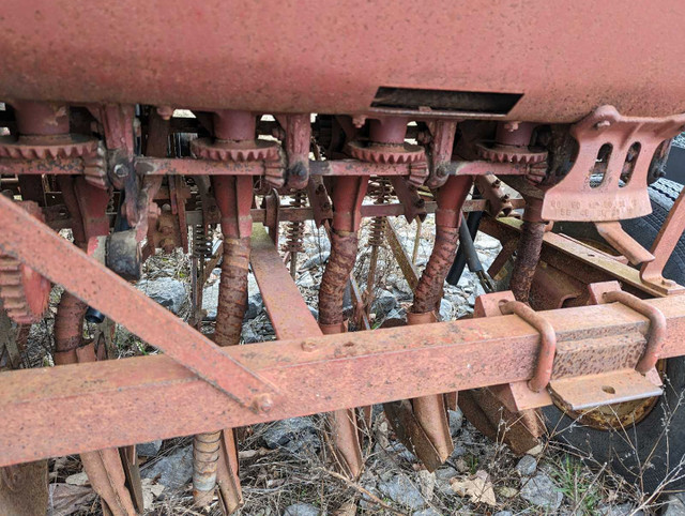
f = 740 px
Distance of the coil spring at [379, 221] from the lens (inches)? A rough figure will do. Approx. 62 in.
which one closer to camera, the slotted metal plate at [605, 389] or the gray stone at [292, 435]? The slotted metal plate.
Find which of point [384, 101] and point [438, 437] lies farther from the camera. Point [438, 437].
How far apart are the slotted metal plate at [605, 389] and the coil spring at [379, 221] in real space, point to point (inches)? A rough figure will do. Approx. 28 in.
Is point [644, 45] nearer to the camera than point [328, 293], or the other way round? Point [644, 45].
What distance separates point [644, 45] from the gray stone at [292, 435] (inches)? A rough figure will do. Approx. 35 in.
